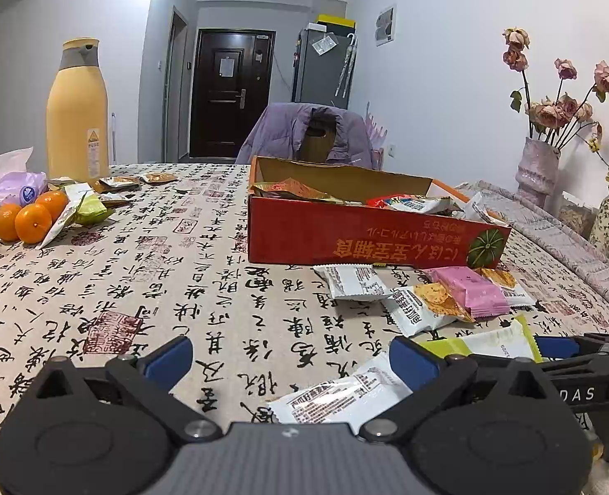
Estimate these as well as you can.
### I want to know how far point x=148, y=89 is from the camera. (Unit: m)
Its depth is about 2.387 m.

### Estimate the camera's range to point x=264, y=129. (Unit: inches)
Looks like 48.4 in.

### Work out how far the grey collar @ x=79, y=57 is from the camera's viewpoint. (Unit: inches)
Estimated at 14.9 in.

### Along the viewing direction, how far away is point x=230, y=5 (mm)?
I'd estimate 3492 mm.

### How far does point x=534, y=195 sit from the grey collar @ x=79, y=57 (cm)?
I get 116.8 cm.

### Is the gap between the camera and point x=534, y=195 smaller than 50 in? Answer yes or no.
Yes

